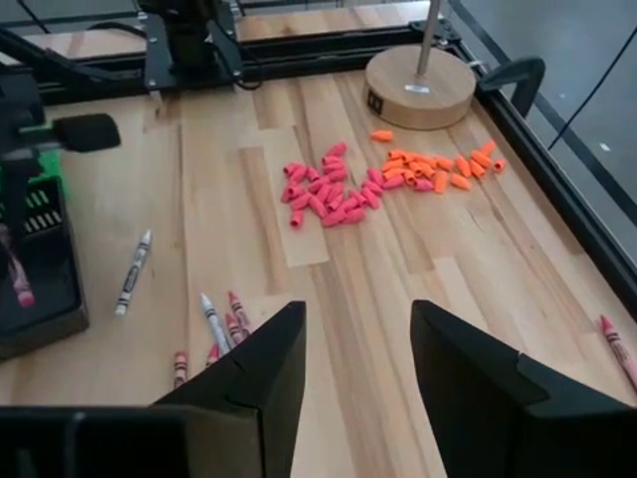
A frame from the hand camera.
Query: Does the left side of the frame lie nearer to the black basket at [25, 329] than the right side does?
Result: Yes.
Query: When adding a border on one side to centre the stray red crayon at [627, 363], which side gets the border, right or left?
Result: Right.
